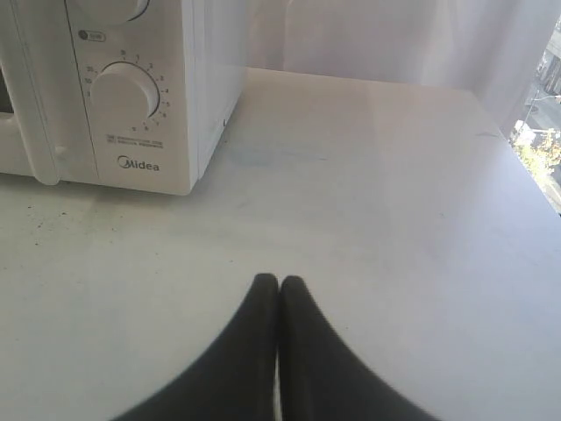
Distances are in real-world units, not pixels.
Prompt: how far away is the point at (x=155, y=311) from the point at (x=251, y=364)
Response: They're about 25.5 centimeters apart.

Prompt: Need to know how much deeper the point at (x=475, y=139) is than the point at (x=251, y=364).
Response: That's about 50.1 centimeters.

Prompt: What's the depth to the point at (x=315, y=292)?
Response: About 33.5 centimeters from the camera.

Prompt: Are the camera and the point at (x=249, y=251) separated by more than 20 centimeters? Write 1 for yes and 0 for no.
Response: 1

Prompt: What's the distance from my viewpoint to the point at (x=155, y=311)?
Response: Looks like 30.9 centimeters.

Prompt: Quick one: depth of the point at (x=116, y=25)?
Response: 30.2 centimeters.

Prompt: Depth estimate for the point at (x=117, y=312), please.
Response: Estimated at 30.5 centimeters.

